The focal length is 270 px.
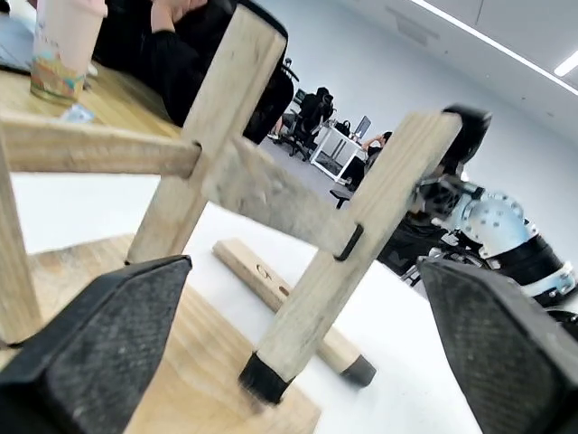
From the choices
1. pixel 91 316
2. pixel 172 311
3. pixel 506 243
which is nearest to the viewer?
pixel 91 316

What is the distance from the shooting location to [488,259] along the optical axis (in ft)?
0.983

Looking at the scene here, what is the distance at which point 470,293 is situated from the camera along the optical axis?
6.9cm

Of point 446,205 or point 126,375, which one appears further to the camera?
point 446,205

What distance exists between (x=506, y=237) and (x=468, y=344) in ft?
0.911

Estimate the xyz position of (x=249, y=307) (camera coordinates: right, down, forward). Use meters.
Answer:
(-0.053, 0.080, 0.308)

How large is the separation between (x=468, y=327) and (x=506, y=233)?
27.8 cm

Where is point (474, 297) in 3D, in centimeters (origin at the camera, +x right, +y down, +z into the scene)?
(4.3, 1.5, 6.7)

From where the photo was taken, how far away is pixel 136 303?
67 mm

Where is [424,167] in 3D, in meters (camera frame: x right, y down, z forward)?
(0.097, -0.053, 0.209)

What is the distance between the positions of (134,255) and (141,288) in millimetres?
181

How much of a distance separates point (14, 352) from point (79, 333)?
141 mm

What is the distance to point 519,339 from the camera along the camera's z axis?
0.177 ft

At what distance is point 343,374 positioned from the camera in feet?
0.994

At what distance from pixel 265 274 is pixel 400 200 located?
193 millimetres

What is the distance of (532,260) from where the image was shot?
280mm

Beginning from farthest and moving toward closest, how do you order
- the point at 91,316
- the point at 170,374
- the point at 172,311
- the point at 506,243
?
1. the point at 506,243
2. the point at 170,374
3. the point at 172,311
4. the point at 91,316

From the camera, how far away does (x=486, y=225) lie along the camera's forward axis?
288 mm

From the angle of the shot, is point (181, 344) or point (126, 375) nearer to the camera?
point (126, 375)

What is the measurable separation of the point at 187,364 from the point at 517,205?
0.348 meters

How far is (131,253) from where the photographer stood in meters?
0.224

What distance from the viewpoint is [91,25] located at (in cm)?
41.2
